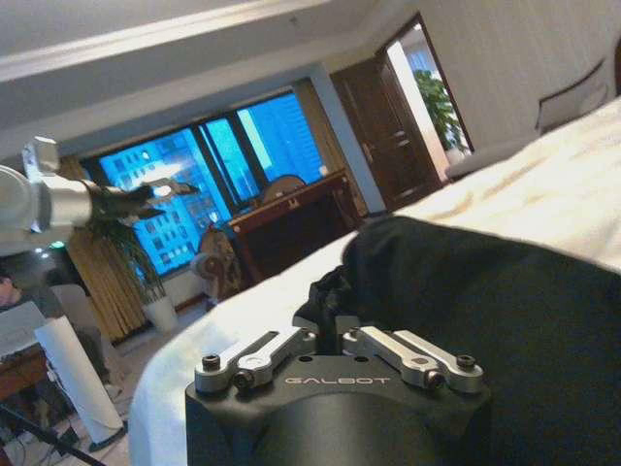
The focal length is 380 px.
### Please compute the straight-line distance between pixel column 330, row 134 and pixel column 458, row 65. (Unit: m)
1.68 metres

### What distance is pixel column 386, row 130 from the camera at (m)?
4.77 metres

### Find which of pixel column 109, row 212 and pixel column 330, row 134 lies farther from the camera.
pixel column 330, row 134

### Give me the depth of pixel column 93, row 129. (Unit: m)
3.57 metres

### Looking at this photo, is pixel column 389, row 73 or pixel column 458, row 65 farther from where the picture was taken?
pixel column 389, row 73

### Kindly provide the distance between pixel column 389, row 73 and pixel column 407, row 63. (Unit: m)
0.25 metres

### Along the viewing direction, how far away is pixel column 407, row 63 (m)?
4.69 metres

